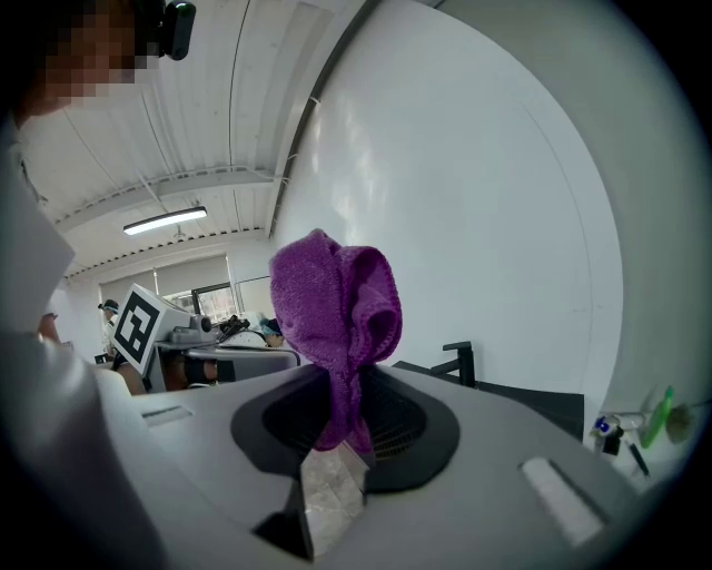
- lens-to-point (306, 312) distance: 0.1 metres
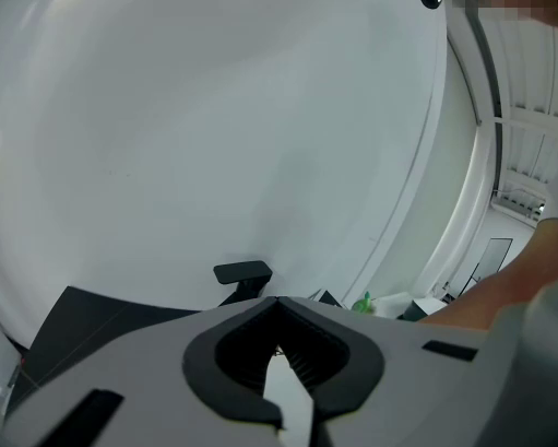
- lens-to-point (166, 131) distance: 0.2 metres
